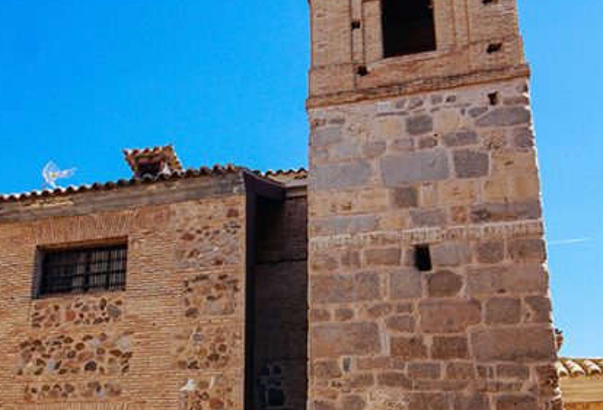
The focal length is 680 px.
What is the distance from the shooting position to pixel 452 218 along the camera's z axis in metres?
8.59

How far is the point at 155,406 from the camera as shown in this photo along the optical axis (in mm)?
9186

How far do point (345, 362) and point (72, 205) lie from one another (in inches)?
216

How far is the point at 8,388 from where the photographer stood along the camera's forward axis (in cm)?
985

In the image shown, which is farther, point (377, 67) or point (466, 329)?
point (377, 67)

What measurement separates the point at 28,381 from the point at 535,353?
23.7ft

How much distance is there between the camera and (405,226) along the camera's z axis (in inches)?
342

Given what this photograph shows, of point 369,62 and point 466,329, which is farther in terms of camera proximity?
point 369,62

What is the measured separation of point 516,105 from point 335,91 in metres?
2.38

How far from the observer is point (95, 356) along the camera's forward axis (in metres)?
9.79

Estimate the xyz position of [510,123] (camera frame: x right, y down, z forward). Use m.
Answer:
(2.60, -0.97, 8.97)

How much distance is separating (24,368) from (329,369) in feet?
16.5

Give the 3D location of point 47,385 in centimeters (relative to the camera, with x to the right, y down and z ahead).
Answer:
(-385, 273, 977)

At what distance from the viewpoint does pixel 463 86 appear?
9298 mm

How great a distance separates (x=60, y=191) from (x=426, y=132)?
587cm

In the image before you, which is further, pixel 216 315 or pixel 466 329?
pixel 216 315

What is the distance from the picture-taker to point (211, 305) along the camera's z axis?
31.8 ft

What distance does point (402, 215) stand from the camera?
28.8 ft

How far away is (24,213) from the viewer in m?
11.1

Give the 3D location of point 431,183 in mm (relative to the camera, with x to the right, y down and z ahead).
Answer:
(1629, -234, 8856)

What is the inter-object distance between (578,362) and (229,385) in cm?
500
